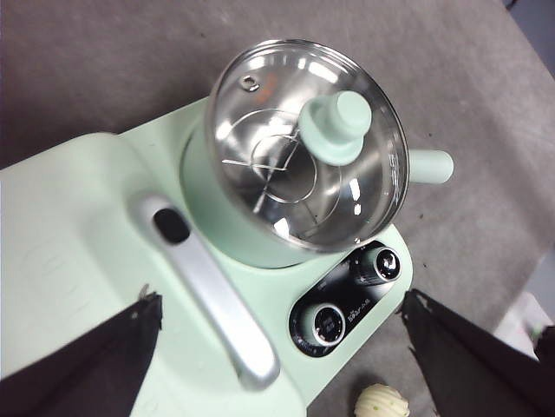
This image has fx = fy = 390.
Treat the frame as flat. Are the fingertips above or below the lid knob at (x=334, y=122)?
below
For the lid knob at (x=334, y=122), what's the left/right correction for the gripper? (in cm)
right: 3.0 cm
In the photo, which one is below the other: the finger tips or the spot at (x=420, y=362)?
the spot at (x=420, y=362)
